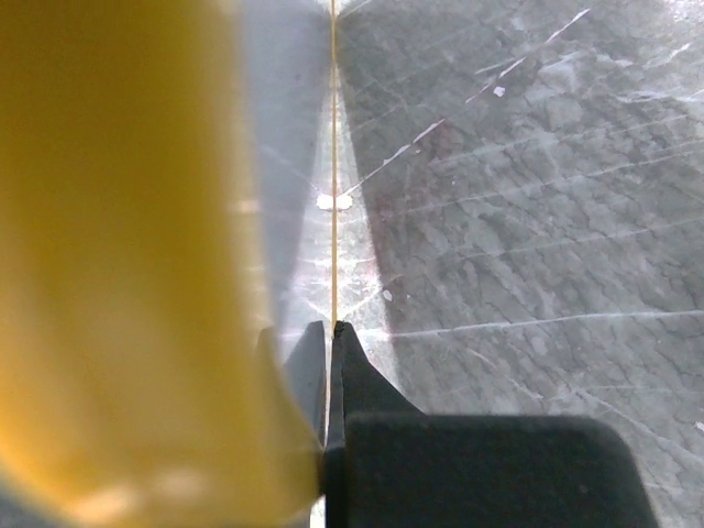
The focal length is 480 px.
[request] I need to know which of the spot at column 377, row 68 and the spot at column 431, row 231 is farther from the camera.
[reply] the spot at column 377, row 68
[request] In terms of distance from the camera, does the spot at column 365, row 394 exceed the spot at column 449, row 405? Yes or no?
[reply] no
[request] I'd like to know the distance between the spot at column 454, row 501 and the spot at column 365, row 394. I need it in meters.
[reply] 0.056 metres
